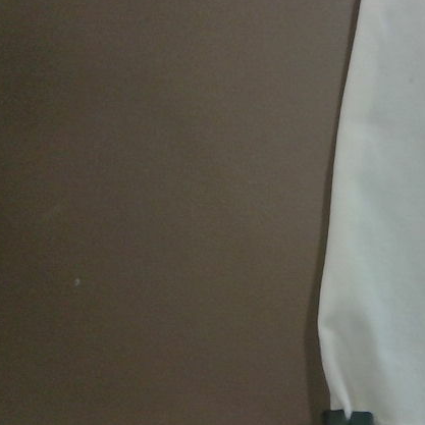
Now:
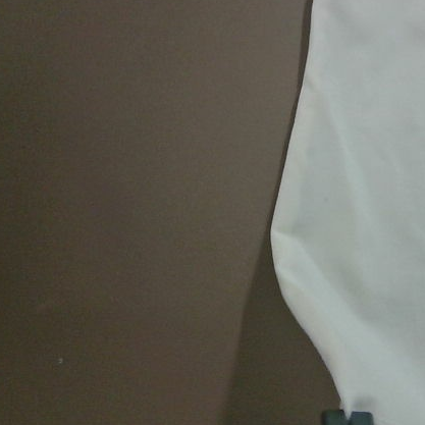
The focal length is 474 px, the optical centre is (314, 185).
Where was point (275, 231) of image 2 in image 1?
[345, 120]
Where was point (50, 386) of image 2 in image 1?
[63, 314]
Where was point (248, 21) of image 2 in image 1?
out of view
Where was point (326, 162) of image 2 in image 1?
[410, 29]
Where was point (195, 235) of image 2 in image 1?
[241, 123]
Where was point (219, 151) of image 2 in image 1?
[269, 13]
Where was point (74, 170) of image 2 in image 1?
[80, 37]
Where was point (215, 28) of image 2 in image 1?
out of view
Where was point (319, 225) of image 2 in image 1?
[403, 112]
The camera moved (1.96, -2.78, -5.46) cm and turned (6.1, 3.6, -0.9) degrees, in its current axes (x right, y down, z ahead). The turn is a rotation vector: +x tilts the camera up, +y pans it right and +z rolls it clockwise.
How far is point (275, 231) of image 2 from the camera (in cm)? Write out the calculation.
Same point in image 1: (345, 120)
Lens distortion: small
Without the rotation = (345, 120) rotated by (-6.1, -3.6, 0.9) degrees = (316, 171)
Parallax in y = 171 - 231 = -60 px
Pixels from centre = 171 - 185 = -14 px
Depth = (focal length · move down - pixels from centre · move ahead) / parallax = (474 · (-2.78) - (-14) · (-5.46)) / (-60) = (-1317.72 - 76.44) / (-60) = -1394.16 / (-60) = 23.2 cm
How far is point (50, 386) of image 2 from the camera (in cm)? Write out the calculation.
Same point in image 1: (63, 314)
Lens distortion: small
Without the rotation = (63, 314) rotated by (-6.1, -3.6, 0.9) degrees = (11, 372)
Parallax in x = 11 - 50 = -39 px
Pixels from centre = 11 - 314 = -303 px
Depth = (focal length · move right - pixels from centre · move ahead) / parallax = (474 · 1.96 - (-303) · (-5.46)) / (-39) = (929.04 - 1654.38) / (-39) = -725.34 / (-39) = 18.6 cm
